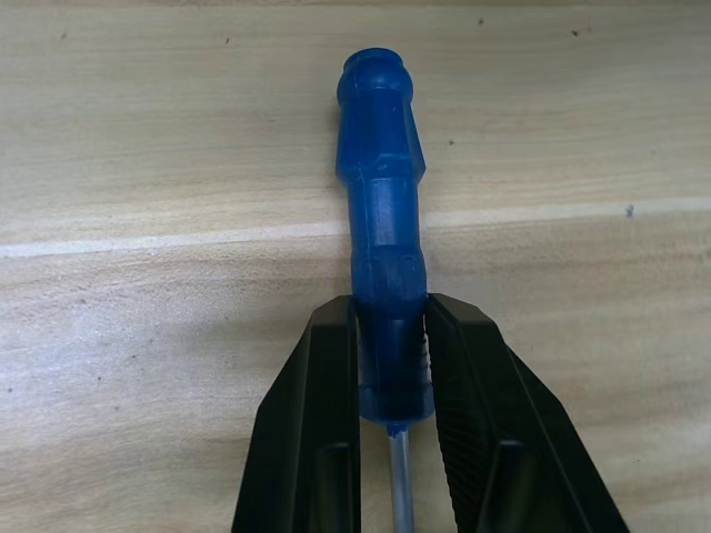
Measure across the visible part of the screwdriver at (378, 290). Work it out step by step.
Physical size: about 1.7 cm
Endpoints: (352, 291), (425, 289)
Size in the image = sqrt((425 - 352)^2 + (291 - 289)^2) = 73 px
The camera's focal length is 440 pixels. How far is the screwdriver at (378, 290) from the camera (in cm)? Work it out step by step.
Depth = focal length * physical size / size in the image = 440 * 1.7 / 73 = 10.2 cm
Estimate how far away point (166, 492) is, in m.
0.104
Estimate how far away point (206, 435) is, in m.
0.107
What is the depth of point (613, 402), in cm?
12.0
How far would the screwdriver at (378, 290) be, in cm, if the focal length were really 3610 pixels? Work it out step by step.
Depth = focal length * physical size / size in the image = 3610 * 1.7 / 73 = 84.1 cm
